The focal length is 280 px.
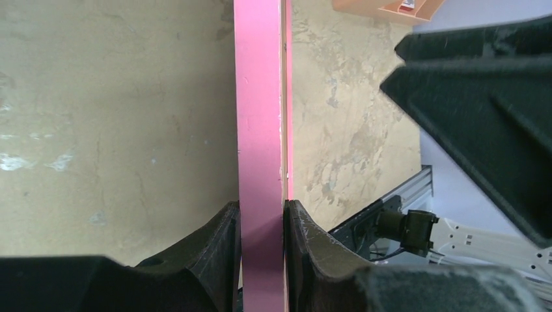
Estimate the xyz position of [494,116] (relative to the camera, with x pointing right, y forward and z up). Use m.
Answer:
(0.075, 0.097, 0.015)

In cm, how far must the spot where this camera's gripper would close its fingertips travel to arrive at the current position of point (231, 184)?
26.6

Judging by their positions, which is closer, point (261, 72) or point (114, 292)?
point (114, 292)

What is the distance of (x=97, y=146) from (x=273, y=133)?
0.265 metres

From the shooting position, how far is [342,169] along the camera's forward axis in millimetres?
570

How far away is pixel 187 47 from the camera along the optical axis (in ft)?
1.155

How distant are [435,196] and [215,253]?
2.968 feet

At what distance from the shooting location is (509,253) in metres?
0.421

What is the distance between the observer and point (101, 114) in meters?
0.298

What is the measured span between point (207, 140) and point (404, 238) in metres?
0.444

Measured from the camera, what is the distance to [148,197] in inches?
13.17

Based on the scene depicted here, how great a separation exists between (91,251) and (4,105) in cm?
16.3

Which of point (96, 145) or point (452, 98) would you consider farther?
point (96, 145)

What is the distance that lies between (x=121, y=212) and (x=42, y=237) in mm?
71

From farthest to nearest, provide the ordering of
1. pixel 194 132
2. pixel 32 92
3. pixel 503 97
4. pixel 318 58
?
pixel 318 58 → pixel 194 132 → pixel 32 92 → pixel 503 97

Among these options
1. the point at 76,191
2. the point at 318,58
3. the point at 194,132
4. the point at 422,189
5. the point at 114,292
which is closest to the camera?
the point at 114,292

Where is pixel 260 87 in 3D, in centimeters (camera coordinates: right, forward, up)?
(-0.8, 11.6, 3.0)

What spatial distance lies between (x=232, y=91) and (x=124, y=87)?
0.454 feet

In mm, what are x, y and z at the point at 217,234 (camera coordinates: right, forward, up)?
(-21, 94, -25)

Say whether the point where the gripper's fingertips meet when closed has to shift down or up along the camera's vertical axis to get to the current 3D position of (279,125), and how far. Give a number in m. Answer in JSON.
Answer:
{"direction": "up", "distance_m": 0.039}

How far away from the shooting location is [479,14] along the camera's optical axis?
2.090 ft

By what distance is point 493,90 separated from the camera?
94 mm

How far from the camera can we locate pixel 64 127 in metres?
0.279

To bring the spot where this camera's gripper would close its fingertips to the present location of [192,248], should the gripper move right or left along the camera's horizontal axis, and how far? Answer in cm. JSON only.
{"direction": "left", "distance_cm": 1.8}

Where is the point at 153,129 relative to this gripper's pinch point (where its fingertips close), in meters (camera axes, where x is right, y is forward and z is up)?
(-0.143, 0.185, 0.060)

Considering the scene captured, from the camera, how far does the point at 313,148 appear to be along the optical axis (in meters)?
0.511

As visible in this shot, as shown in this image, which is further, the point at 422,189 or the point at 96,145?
the point at 422,189
